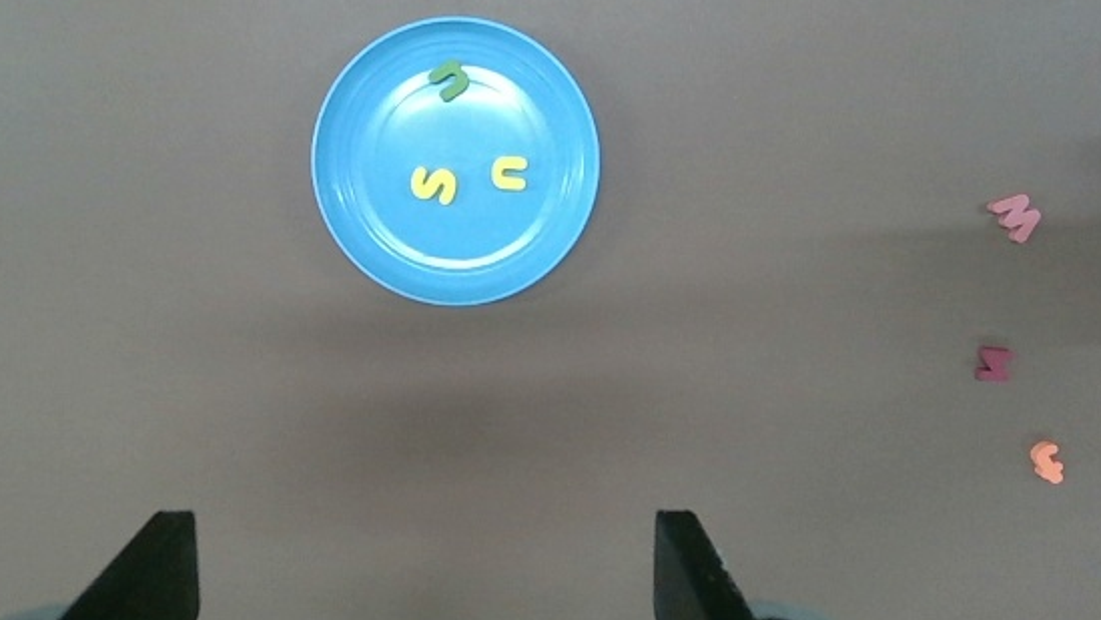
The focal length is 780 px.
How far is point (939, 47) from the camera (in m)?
0.540
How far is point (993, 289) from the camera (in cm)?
56.2
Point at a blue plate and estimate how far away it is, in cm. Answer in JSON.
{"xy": [374, 215], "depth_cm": 55.5}
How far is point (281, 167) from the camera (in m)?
0.560
